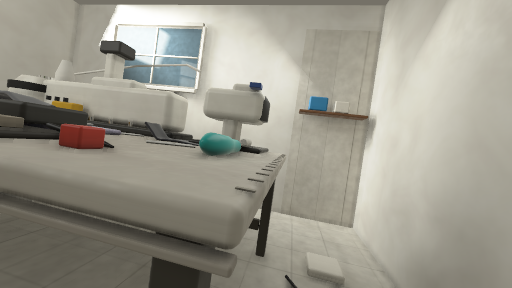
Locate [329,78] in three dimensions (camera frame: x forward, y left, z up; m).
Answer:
(2.312, -0.882, 0.786)

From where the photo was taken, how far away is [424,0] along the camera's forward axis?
1.454 meters

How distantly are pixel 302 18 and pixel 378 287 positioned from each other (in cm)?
275.4

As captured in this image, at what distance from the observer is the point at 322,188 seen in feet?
7.588

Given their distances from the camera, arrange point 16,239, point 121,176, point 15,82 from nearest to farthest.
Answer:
point 121,176, point 16,239, point 15,82

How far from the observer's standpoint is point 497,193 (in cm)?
76.1

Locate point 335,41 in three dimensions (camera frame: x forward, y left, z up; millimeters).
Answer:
(2304, -950, 1225)

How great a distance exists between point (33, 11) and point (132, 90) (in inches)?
106.89

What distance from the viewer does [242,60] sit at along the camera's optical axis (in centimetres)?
253.0

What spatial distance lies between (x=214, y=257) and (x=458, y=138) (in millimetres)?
1335

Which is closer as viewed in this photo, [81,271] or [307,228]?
[81,271]

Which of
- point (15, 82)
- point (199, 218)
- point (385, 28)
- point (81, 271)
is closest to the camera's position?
point (199, 218)

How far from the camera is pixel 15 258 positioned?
109.6 centimetres

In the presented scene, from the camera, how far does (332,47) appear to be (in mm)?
2310

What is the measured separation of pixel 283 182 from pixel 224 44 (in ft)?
6.481

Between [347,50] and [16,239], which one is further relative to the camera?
[347,50]

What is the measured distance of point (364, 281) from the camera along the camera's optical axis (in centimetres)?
132.2

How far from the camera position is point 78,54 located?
3.039 m

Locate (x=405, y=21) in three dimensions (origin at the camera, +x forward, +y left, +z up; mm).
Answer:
(1700, -1318, 1080)

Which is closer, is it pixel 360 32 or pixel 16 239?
pixel 16 239

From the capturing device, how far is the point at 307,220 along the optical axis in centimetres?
229.3

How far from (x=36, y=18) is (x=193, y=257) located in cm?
416.3

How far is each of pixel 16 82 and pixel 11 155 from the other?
1.963 metres
